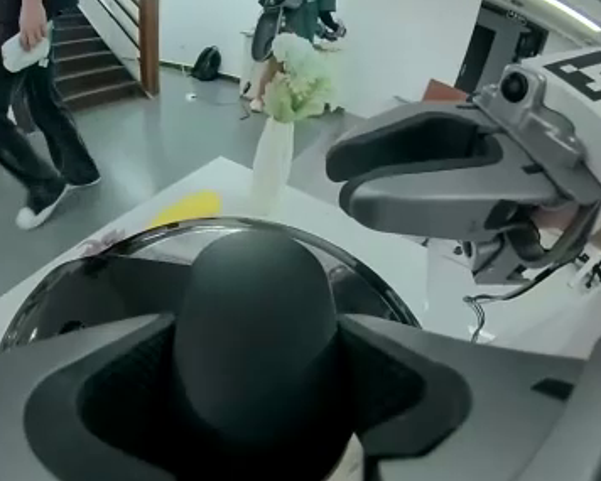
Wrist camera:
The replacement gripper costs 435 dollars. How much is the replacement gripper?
The replacement gripper costs 435 dollars.
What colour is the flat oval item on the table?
It is yellow.
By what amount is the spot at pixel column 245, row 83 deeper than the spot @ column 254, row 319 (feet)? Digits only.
7.8
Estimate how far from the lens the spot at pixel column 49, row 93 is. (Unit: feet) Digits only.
2.1
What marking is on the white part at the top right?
It has a black-and-white blocky pattern.
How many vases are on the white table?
There is one vase on the table.
